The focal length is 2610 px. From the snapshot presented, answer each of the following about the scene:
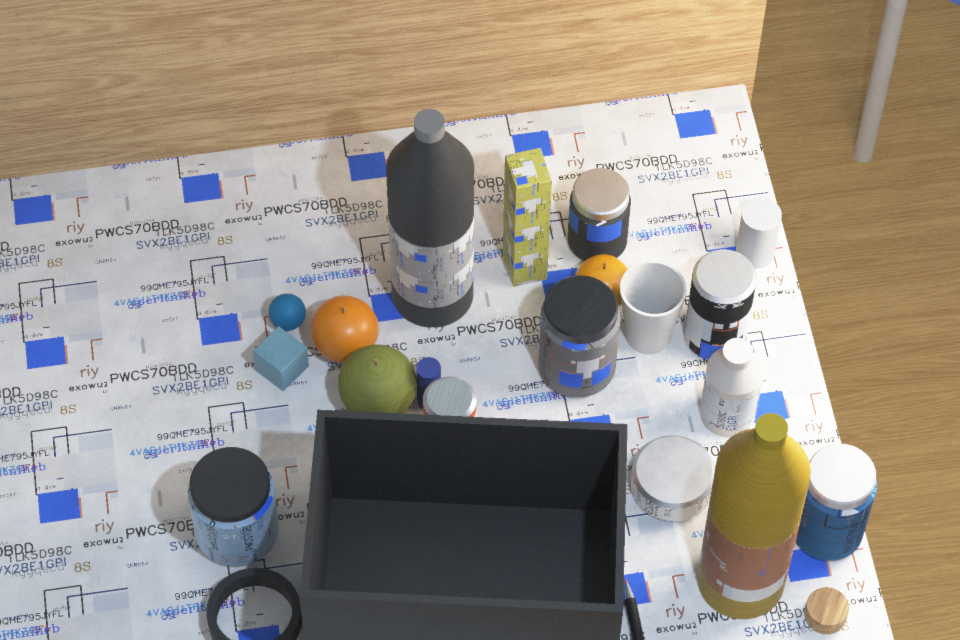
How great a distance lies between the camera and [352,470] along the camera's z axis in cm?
261.1

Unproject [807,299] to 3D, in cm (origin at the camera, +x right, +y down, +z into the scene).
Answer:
(47.1, -3.0, 376.1)

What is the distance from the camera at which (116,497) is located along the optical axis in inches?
104.97

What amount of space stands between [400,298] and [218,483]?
0.32 metres

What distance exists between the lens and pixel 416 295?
2.73m

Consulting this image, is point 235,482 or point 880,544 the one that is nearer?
point 235,482

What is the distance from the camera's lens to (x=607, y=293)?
2655 mm

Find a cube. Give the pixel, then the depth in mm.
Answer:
(280, 358), 2707 mm

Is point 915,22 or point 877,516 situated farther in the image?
point 915,22

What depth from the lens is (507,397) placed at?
2.73 meters

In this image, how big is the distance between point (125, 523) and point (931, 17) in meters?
1.87

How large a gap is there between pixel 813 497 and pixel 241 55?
761 mm

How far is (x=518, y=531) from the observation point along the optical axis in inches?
104.11

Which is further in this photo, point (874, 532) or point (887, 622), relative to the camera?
point (874, 532)

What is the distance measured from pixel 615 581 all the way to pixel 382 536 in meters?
0.31

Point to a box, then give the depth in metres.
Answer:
[526,216], 2.692 metres

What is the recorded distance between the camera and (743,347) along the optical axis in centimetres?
261.6

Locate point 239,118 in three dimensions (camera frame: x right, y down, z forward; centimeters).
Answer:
(-26.2, -22.0, 284.8)

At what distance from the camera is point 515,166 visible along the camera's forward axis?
265.7cm
